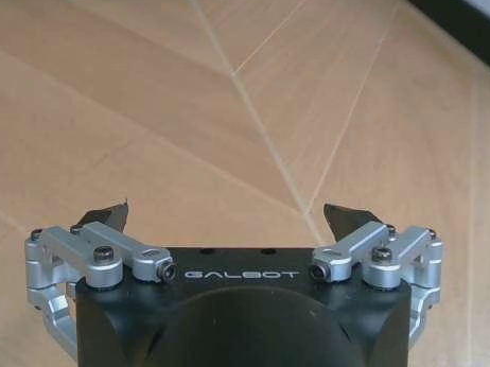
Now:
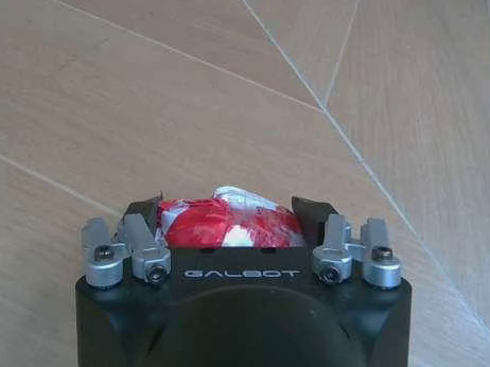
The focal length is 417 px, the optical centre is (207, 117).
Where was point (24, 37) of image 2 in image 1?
[68, 136]
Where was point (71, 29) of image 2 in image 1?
[105, 130]
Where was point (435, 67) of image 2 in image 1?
[413, 179]
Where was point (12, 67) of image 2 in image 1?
[56, 162]
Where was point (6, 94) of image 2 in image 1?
[50, 187]
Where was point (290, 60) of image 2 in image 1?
[283, 167]
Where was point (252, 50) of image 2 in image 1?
[252, 156]
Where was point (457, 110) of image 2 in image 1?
[426, 223]
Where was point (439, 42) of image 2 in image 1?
[420, 154]
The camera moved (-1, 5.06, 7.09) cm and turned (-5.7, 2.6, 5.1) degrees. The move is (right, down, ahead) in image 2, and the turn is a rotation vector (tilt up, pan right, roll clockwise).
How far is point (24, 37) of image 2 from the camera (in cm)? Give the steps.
Match in image 1: (68, 136)
Lens distortion: small
Corrected for the turn = (68, 136) rotated by (5.7, -2.6, -5.1) degrees = (47, 108)
Parallax in y = 108 - 37 = 71 px
Pixels from centre = 108 - 117 = -9 px
Depth = (focal length * move down - pixels from centre * move ahead) / parallax = (417 * 5.06 - (-9) * 7.09) / 71 = (2110.02 - (-63.81)) / 71 = 2173.83 / 71 = 30.6 cm
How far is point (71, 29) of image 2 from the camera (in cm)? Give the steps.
Match in image 1: (105, 130)
Lens distortion: small
Corrected for the turn = (105, 130) rotated by (5.7, -2.6, -5.1) degrees = (84, 98)
Parallax in y = 98 - 29 = 69 px
Pixels from centre = 98 - 117 = -19 px
Depth = (focal length * move down - pixels from centre * move ahead) / parallax = (417 * 5.06 - (-19) * 7.09) / 69 = (2110.02 - (-134.71)) / 69 = 2244.73 / 69 = 32.5 cm
